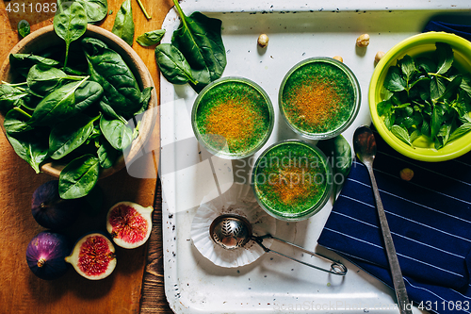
what depth is the whole purple fig at (54, 207) at
a: 632 mm
b: 1137 mm
c: 2045 mm
d: 351 mm
d
what depth is the green drink glass rim at (352, 110) at
a: 1062 mm
b: 502 mm
c: 730 mm
d: 346 mm
d
what depth is the halved fig at (93, 256) at
a: 662 mm
b: 367 mm
b
